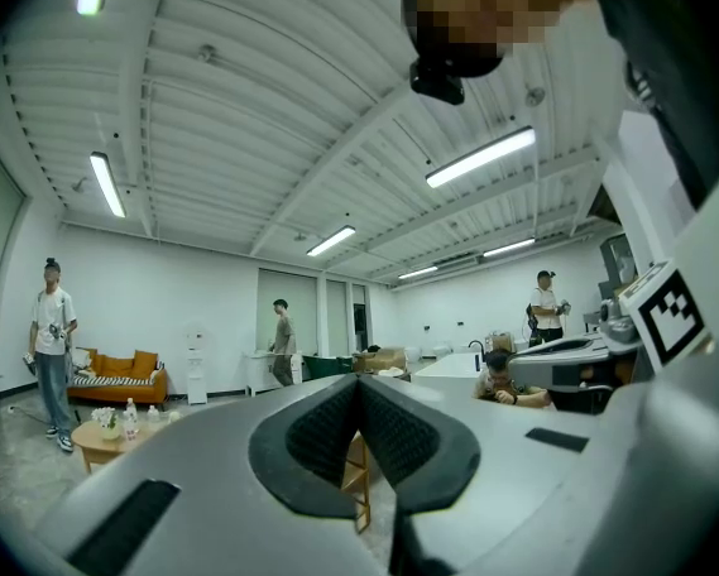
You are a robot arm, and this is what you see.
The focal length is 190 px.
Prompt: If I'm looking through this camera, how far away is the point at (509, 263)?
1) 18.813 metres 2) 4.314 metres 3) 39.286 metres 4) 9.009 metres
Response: 2

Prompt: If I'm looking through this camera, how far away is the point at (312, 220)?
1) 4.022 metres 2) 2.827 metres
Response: 2

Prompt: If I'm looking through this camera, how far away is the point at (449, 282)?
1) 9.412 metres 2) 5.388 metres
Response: 2

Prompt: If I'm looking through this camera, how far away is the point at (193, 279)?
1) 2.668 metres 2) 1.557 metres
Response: 1

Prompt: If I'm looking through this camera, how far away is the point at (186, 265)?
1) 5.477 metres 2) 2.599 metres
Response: 2

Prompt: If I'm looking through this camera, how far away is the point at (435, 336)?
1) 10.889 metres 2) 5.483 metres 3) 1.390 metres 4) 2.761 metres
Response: 2

